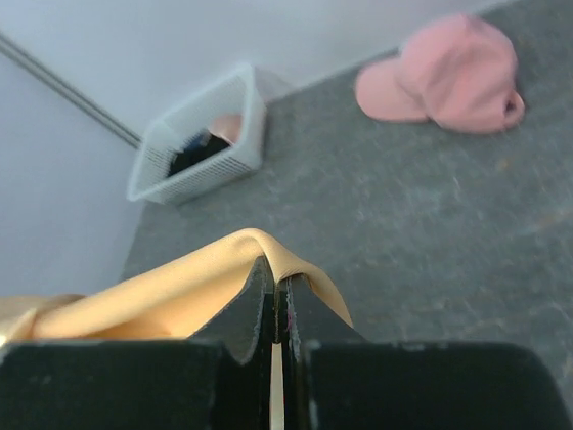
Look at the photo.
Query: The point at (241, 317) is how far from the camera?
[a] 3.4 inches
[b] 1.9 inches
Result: [a]
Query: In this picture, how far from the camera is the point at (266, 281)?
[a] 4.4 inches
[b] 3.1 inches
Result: [a]
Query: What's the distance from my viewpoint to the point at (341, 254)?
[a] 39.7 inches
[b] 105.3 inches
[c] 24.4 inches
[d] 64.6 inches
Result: [c]
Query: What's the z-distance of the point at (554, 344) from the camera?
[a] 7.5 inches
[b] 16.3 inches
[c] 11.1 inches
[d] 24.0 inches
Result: [b]
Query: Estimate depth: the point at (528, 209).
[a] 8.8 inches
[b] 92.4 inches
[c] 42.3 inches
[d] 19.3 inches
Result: [d]
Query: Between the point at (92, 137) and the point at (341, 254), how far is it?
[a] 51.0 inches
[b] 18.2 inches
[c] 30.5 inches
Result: [c]
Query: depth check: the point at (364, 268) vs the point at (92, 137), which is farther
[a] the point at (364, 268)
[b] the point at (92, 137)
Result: [b]
